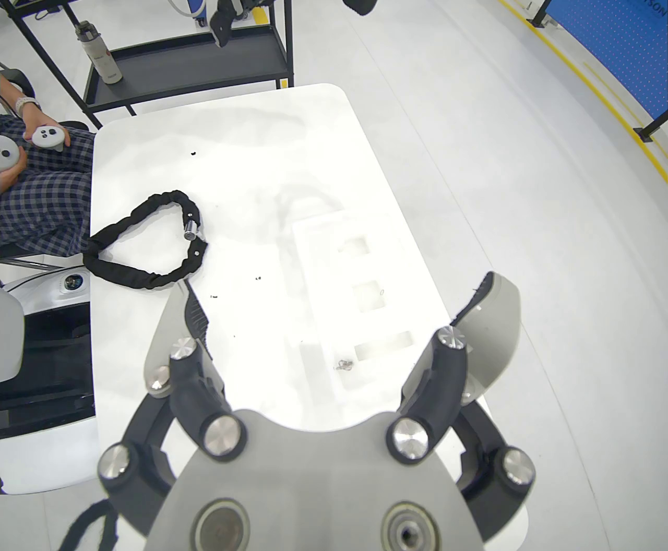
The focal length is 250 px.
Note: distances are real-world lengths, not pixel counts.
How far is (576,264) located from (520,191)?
474 mm

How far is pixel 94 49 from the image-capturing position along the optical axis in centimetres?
77.1

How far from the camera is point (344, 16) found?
5.858 ft

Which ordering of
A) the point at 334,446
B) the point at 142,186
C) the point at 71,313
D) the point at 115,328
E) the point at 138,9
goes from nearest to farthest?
the point at 334,446 → the point at 115,328 → the point at 142,186 → the point at 71,313 → the point at 138,9

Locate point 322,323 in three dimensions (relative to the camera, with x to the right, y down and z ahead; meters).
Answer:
(-0.002, 0.089, 0.394)

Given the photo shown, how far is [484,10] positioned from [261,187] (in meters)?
3.103

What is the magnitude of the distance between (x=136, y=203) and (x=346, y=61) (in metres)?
1.749

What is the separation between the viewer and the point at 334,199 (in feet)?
1.663

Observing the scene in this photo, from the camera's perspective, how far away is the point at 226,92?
1.402 meters

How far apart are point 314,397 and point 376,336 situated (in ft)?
0.444

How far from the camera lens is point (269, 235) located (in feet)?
1.561

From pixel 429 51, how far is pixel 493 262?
1637 millimetres

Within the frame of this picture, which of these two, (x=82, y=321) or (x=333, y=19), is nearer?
(x=82, y=321)

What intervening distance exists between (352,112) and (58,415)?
1090 mm

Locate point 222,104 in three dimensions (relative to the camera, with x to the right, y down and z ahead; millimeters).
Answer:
(-244, -393, 585)

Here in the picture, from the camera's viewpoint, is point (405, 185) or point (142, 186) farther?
point (405, 185)

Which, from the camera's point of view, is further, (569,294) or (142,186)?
(569,294)

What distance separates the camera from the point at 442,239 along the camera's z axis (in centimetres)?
118.4

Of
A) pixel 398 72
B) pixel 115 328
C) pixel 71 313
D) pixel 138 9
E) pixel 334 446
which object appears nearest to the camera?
pixel 334 446

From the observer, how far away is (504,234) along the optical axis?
1210 millimetres

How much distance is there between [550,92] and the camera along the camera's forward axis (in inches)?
64.66

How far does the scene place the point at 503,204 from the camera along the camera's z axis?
4.174ft

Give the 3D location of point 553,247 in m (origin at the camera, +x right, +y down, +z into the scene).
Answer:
(1.184, -0.101, 1.199)
